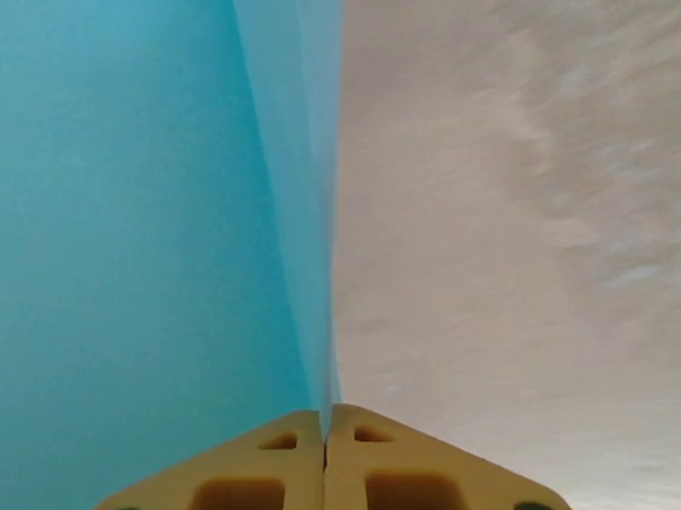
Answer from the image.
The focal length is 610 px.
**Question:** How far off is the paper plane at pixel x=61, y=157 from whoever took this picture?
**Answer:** 178 millimeters

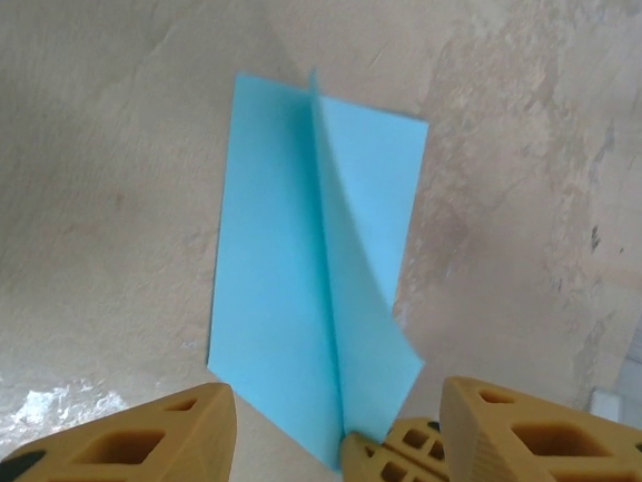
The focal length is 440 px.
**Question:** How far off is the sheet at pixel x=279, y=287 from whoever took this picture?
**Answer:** 168 millimeters

